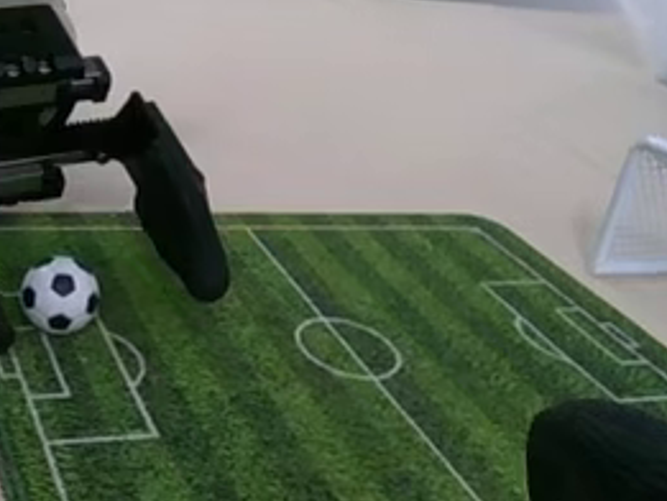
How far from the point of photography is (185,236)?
0.338m

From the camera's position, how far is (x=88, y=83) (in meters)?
0.333

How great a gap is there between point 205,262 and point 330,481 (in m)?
0.096

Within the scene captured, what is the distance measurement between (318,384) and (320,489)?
0.178ft

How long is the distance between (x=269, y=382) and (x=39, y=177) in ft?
0.373

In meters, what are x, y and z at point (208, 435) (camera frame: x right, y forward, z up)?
(-0.035, 0.279, -0.051)

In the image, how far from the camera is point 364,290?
0.386 metres

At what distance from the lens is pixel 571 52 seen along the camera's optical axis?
86.6 centimetres

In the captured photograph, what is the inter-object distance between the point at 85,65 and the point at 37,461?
0.144 meters

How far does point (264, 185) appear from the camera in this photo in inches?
18.53

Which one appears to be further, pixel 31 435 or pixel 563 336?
pixel 563 336

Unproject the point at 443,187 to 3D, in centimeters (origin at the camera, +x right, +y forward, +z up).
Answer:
(5.1, 51.5, 3.0)

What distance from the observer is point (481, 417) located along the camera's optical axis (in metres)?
0.320

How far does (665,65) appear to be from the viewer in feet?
2.772

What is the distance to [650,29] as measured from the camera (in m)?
0.862

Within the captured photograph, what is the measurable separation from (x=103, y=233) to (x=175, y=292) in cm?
4.8

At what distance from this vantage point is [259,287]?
0.370 m

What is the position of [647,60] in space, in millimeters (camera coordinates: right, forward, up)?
(237, 856, 144)
